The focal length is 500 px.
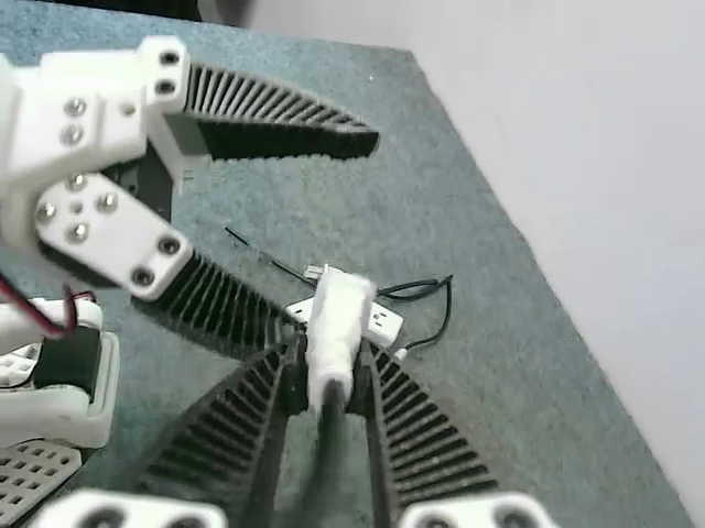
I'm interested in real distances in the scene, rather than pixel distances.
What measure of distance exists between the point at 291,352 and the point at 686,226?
0.481 meters

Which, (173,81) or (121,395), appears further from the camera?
(121,395)

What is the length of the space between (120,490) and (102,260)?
0.066m

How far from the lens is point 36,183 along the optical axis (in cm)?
12.3

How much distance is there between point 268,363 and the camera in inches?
4.52

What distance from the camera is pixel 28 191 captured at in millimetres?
123

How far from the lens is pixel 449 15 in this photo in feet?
2.349

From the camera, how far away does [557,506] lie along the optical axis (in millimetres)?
438

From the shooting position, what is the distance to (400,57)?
0.768m

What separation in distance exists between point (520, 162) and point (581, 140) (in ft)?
0.289

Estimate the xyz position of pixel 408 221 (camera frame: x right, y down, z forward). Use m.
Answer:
(0.052, -0.050, 0.572)

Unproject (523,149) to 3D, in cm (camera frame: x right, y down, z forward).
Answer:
(20.2, -14.6, 62.8)

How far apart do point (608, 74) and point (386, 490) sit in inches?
22.10

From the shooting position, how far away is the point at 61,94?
0.131 metres

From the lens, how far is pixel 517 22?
2.023 feet

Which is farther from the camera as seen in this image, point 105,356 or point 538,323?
point 538,323

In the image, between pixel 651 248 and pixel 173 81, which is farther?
pixel 651 248

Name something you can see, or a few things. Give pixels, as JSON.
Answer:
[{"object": "plug", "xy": [336, 323]}]
